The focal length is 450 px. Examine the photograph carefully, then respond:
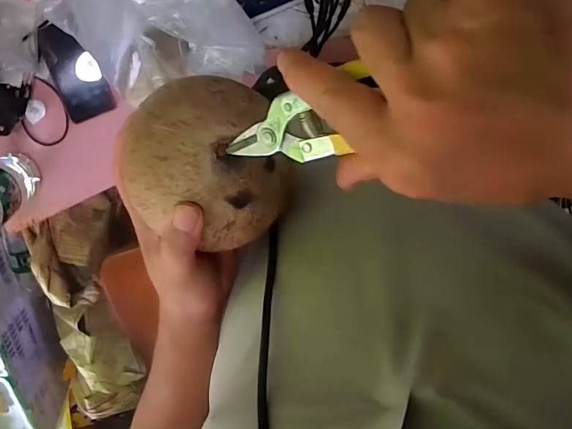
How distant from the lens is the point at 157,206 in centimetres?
28.7

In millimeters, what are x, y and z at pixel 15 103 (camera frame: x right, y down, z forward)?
(-407, -164, 580)

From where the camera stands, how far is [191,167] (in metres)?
0.274

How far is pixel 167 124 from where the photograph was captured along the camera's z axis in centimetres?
28.0

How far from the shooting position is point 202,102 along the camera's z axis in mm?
283

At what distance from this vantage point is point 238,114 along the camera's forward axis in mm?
287

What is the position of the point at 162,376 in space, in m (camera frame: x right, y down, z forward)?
(-0.102, 0.149, 0.378)

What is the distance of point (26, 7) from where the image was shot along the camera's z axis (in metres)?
0.545

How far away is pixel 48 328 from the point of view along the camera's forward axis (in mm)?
1513

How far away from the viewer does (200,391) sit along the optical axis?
0.370 metres

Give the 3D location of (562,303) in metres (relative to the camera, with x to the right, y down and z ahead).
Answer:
(0.159, 0.055, 0.216)

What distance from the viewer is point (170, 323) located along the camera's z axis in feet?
1.166
